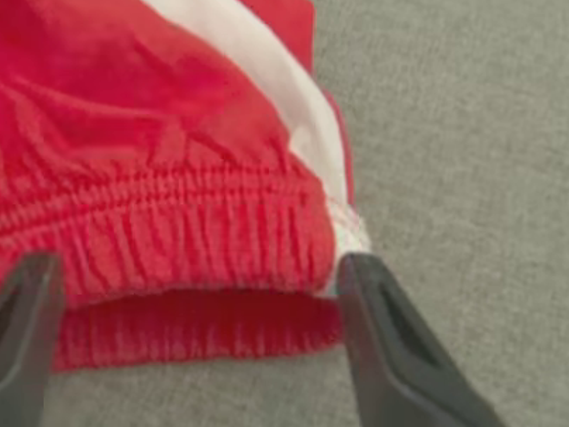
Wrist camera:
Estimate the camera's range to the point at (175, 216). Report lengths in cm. 10.2 cm
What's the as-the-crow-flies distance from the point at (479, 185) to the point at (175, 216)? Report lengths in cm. 9.3 cm
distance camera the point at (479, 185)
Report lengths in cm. 17.1 cm
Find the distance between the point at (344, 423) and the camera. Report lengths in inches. 5.1 in
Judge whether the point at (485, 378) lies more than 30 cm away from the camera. nope
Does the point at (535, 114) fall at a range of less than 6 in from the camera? nope
